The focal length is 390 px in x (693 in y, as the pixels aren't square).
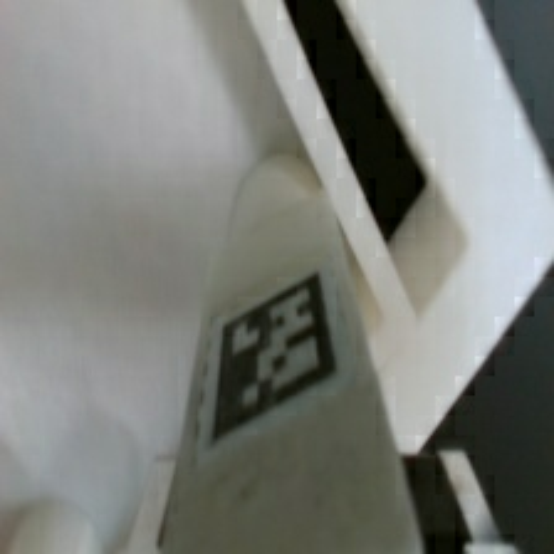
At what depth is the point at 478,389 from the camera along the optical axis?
5.74 inches

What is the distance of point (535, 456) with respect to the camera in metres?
0.155

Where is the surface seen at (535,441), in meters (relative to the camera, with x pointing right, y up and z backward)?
(0.100, -0.037, -0.154)

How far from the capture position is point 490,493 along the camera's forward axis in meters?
0.158

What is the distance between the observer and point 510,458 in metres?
0.155

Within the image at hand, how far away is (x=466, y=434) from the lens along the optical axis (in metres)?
0.150

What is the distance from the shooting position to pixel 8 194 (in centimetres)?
11.2

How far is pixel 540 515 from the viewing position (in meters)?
0.162

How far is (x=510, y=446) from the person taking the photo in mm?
153

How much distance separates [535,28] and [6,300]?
6.56 inches

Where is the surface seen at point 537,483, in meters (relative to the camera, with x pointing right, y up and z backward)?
(0.104, -0.048, -0.158)

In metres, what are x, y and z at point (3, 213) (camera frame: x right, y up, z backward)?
(-0.080, 0.010, -0.113)

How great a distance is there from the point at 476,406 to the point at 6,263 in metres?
0.161

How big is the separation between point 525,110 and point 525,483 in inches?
3.45

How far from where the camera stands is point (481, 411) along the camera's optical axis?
148mm
